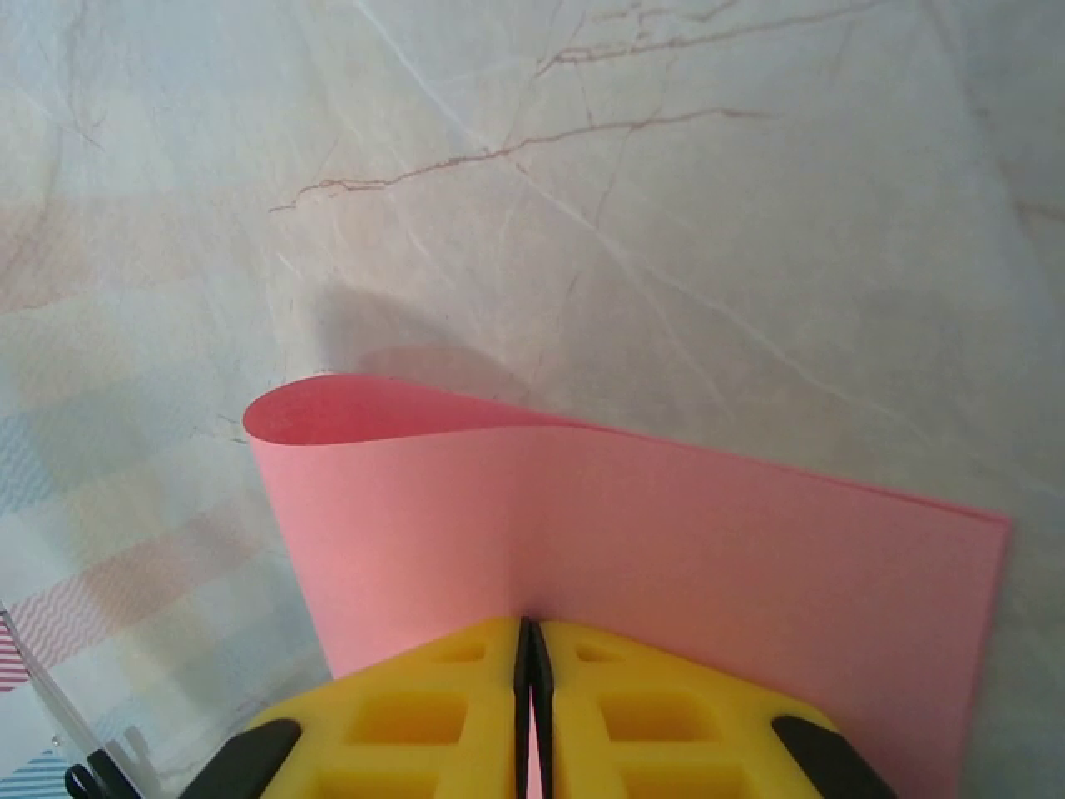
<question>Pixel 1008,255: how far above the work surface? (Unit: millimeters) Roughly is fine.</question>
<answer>Its height is 0mm.</answer>
